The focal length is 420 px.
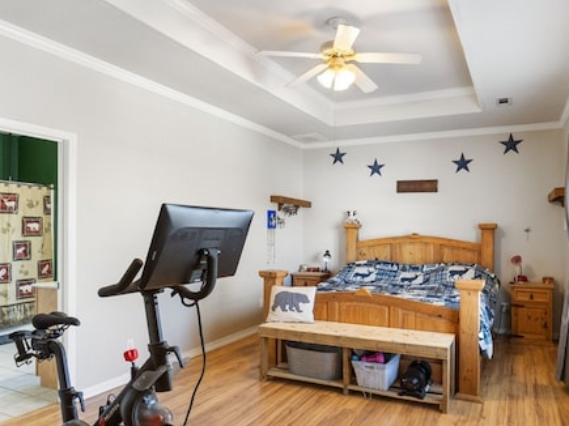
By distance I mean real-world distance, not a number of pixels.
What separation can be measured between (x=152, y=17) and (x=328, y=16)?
3.88 feet

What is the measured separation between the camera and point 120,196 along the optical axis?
11.8ft

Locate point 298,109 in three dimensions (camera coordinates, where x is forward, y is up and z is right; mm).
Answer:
(4584, 1105, 170)

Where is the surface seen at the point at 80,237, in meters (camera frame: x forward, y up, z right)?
(3.26, -0.19, -1.48)

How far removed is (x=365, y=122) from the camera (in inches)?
199

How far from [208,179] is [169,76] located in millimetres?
1126

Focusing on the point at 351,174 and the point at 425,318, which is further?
the point at 351,174

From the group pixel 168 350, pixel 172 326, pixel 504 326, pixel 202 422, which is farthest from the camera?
pixel 504 326

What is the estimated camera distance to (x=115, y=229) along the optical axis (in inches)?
139

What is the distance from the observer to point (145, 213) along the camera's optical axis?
3.80m

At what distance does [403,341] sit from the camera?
292cm

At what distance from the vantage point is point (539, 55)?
9.91 feet

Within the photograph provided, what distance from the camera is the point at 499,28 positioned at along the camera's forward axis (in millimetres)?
2644

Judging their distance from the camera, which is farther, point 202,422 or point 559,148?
point 559,148

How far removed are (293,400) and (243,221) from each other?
1878 millimetres

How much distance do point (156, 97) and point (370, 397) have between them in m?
3.09

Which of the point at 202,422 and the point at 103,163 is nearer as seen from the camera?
the point at 202,422

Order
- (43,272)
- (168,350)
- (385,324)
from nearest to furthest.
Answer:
(168,350)
(385,324)
(43,272)

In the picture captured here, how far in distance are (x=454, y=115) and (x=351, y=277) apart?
2187 millimetres

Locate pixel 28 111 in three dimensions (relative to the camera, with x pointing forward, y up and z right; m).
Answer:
(3.02, 0.66, -1.68)

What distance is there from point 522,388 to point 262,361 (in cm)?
210

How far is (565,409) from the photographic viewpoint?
270 centimetres

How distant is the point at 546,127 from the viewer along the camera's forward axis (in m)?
4.76
